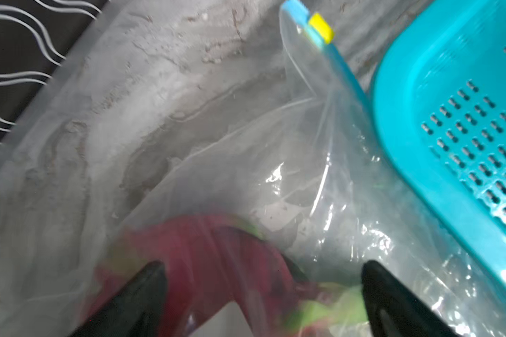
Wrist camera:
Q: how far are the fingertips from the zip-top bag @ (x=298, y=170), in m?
Around 0.10 metres.
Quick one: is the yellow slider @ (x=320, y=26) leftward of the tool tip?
No.
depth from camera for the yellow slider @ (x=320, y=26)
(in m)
Around 0.11 metres.
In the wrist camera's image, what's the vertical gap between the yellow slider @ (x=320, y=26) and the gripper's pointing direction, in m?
0.08 metres up.
